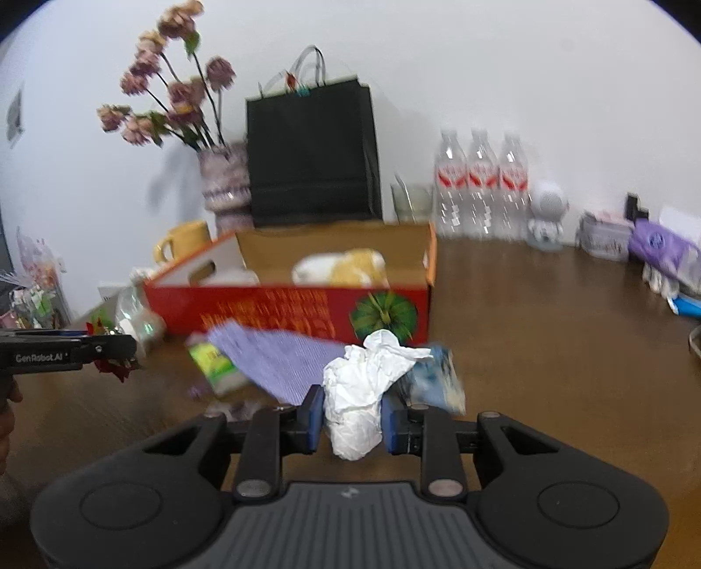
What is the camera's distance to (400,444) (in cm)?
8.8

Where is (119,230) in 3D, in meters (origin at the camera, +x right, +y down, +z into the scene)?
(-0.842, -0.310, 0.933)

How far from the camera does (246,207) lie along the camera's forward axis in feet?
2.213

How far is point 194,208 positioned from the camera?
0.809 m

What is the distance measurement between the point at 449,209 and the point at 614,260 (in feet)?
1.200

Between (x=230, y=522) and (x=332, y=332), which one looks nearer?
(x=230, y=522)

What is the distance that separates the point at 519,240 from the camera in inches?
23.27

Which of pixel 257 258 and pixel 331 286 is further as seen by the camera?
pixel 257 258

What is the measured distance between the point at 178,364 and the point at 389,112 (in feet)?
1.976

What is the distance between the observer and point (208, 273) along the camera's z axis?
45.6 centimetres

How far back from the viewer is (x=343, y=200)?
22.87 inches

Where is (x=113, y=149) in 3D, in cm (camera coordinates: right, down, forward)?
(-81.6, -57.2, 78.1)

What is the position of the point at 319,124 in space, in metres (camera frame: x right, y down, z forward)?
(-0.061, -0.354, 0.528)

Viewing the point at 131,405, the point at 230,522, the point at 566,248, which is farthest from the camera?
the point at 566,248

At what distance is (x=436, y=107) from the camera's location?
54.4cm

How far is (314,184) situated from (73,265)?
137.6 centimetres

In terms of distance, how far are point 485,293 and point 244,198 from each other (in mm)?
530

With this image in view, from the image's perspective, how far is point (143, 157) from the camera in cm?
77.0

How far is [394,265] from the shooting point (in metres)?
0.489

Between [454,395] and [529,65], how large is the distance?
66.5cm

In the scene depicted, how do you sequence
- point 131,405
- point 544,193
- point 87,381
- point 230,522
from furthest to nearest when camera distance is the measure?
point 544,193 → point 87,381 → point 131,405 → point 230,522

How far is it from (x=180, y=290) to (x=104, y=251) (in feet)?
3.545

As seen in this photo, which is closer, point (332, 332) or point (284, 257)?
point (332, 332)
